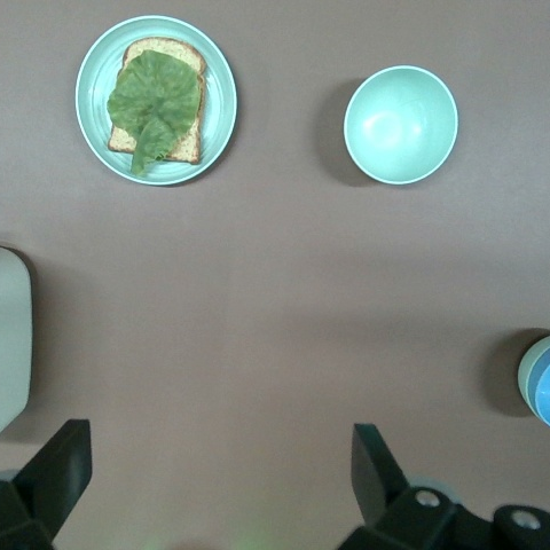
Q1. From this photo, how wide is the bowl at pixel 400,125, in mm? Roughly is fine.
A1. 134 mm

